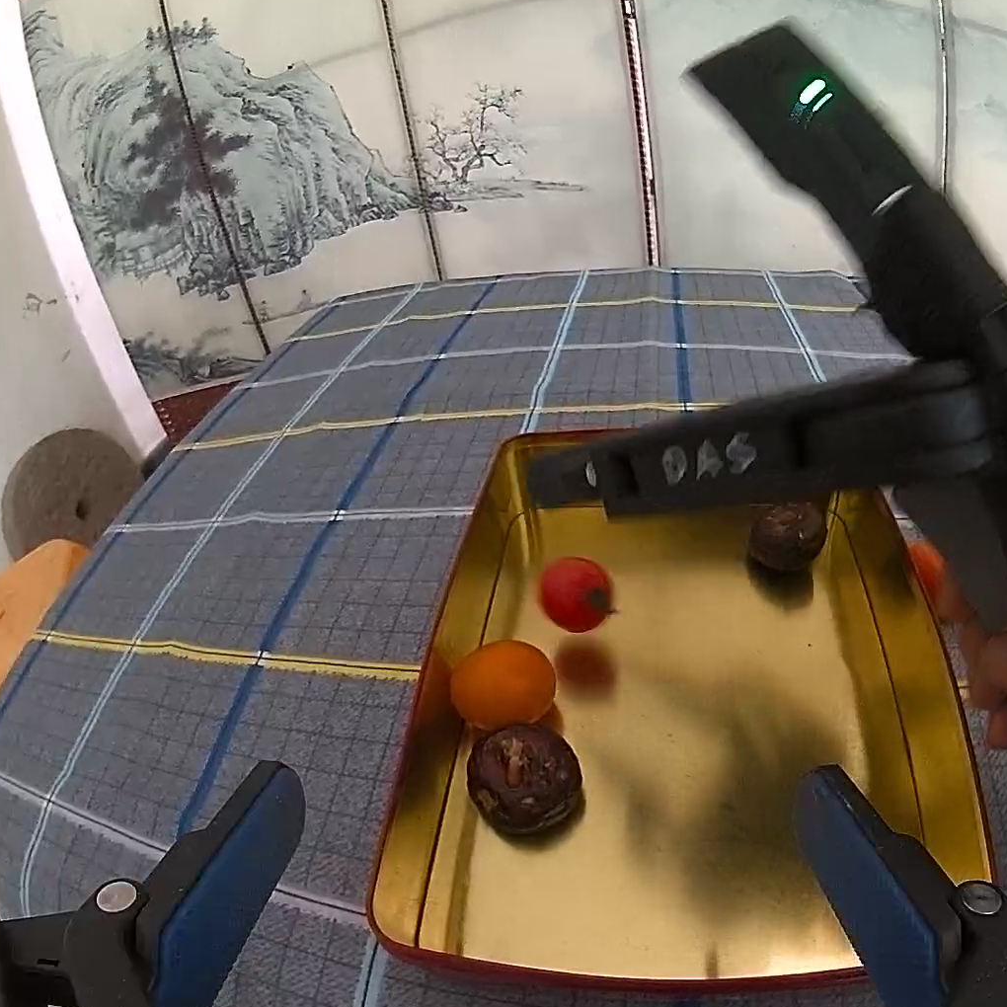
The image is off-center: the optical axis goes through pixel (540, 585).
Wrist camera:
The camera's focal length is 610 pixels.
Q1. Determine the 3D coordinates of the orange citrus in the camera frame, defined as x forward, y left, z up, and express them in mm.
A1. 212, 15, -32

